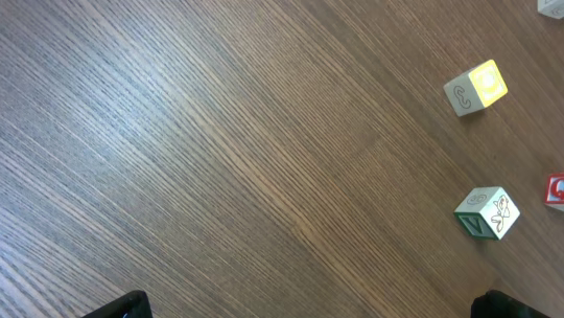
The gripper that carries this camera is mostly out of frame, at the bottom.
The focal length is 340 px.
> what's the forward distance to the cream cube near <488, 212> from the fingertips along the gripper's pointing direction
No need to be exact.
6 inches
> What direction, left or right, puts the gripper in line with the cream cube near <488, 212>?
right
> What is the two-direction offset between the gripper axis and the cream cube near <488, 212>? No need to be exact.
5 inches to the right, then 2 inches down
